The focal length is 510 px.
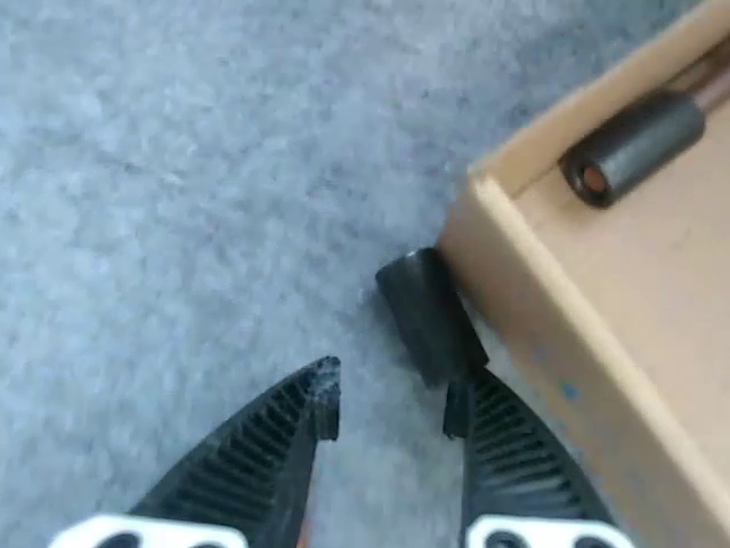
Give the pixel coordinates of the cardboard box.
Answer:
(594, 331)

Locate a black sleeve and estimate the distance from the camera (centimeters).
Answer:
(427, 316), 13.1 centimeters

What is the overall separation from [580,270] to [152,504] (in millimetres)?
119

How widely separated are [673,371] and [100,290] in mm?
159

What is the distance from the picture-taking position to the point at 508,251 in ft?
0.324

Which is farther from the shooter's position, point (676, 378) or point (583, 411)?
point (676, 378)

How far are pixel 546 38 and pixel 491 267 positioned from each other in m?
0.093

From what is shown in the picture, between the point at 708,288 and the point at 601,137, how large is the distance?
53mm

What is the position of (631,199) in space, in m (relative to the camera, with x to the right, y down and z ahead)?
(0.073, -0.022, 0.150)

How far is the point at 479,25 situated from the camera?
16.3cm

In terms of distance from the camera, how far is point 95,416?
0.447 feet

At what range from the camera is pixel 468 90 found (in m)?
0.159

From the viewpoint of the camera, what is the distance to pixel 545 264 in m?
0.094

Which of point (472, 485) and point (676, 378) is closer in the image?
point (472, 485)

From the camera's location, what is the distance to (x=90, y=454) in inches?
5.28

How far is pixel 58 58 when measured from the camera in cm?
15.9

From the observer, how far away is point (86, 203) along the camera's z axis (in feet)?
0.488

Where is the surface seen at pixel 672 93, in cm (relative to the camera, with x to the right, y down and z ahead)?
(8.0, -5.0, 14.1)

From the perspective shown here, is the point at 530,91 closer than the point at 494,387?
No
